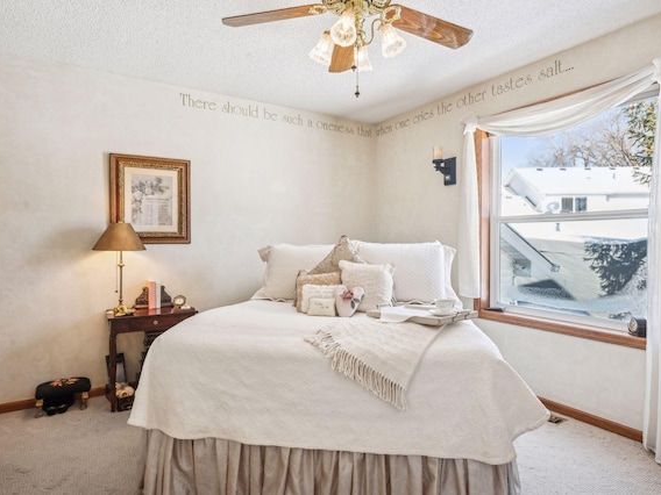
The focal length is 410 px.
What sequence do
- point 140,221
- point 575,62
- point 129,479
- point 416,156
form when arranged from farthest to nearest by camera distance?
point 416,156 → point 140,221 → point 575,62 → point 129,479

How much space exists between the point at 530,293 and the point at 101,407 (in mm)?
3348

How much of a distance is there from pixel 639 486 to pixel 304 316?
6.11 ft

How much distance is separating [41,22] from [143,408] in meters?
2.36

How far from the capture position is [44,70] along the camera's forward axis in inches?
119

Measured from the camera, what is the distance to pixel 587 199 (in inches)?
113

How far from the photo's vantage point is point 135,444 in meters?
2.44

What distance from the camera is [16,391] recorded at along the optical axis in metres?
2.96

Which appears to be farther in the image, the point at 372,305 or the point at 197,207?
the point at 197,207

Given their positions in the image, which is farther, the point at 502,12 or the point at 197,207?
the point at 197,207

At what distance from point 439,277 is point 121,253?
7.97 ft

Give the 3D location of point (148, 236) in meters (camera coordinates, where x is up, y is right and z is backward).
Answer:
(0.09, -1.50, -3.39)

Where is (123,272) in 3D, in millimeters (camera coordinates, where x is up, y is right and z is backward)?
(-202, -1663, -3321)

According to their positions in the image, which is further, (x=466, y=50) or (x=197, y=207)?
(x=197, y=207)

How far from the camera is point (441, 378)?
1.67m

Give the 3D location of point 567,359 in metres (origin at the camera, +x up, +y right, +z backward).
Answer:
(-0.78, 1.63, -2.84)

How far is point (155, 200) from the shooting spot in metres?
3.42

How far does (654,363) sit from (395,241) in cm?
243

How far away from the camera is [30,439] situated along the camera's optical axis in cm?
250

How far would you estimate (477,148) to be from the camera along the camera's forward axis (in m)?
3.46

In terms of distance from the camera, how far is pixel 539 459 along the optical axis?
2272 mm

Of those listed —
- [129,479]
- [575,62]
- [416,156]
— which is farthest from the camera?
[416,156]

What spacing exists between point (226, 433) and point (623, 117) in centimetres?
302
